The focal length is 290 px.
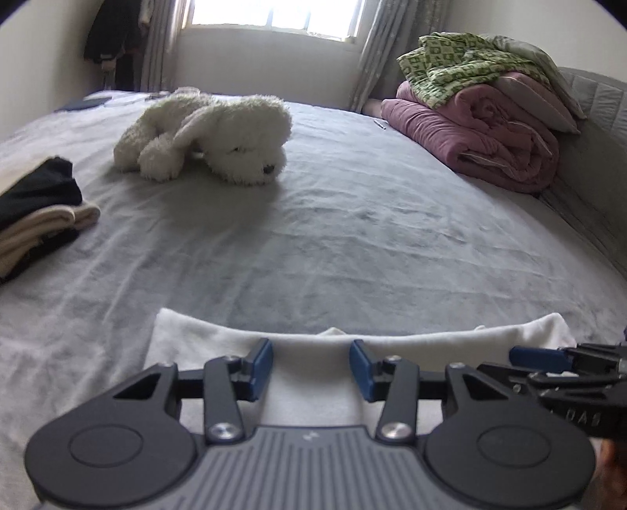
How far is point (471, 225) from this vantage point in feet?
1.373

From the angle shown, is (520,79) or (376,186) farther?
(520,79)

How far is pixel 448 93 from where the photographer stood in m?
0.673

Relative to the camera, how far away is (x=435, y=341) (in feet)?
0.545

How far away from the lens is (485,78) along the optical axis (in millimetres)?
610

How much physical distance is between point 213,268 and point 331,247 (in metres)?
0.113

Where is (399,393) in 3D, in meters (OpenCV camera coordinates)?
(0.026, 0.034, 0.078)

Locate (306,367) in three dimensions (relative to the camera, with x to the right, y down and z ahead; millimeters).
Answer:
(-2, 47, 147)

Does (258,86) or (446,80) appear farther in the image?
(258,86)

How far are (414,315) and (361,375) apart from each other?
5.25 inches

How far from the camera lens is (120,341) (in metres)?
0.151

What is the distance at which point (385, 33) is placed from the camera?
1518 millimetres

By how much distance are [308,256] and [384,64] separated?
2167mm

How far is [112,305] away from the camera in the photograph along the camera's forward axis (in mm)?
172

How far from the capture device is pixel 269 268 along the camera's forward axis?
0.238 meters

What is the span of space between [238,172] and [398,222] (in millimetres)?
213

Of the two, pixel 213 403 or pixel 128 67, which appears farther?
pixel 128 67

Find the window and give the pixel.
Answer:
[270,19]
